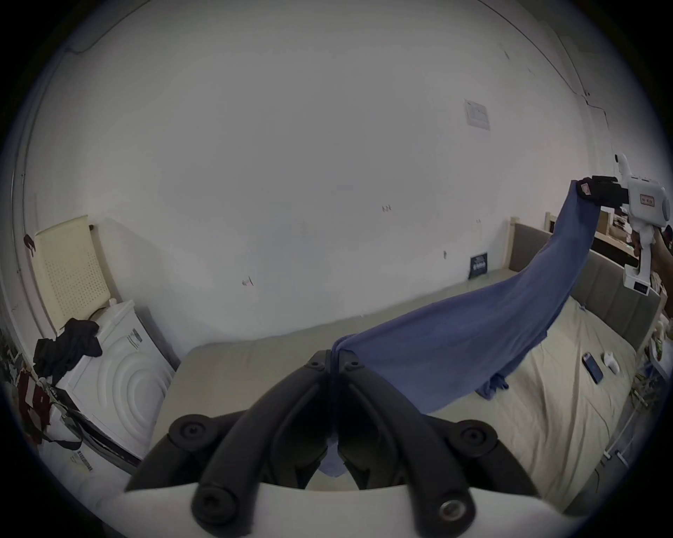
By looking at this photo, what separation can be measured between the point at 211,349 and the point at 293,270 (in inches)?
21.89

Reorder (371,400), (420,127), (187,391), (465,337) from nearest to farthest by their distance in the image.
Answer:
(371,400)
(465,337)
(187,391)
(420,127)

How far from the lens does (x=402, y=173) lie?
2.498ft

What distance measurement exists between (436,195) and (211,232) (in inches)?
39.57

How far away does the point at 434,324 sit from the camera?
14.1 cm

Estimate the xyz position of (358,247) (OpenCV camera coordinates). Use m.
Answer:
(0.091, -0.096, 0.841)

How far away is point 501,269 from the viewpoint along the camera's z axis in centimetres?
105.0

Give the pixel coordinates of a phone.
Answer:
(593, 367)

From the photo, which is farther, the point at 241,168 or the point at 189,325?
the point at 189,325

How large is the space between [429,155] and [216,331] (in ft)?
4.325

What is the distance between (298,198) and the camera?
719 millimetres

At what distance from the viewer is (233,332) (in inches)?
33.96

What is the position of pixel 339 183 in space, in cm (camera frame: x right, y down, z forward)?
(1.0, -33.6, 72.9)

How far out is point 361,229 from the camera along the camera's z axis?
2.674 feet

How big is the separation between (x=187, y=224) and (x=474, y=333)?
921mm

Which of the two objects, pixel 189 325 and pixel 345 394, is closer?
pixel 345 394

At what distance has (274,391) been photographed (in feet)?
0.230

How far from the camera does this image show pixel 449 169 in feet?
2.600
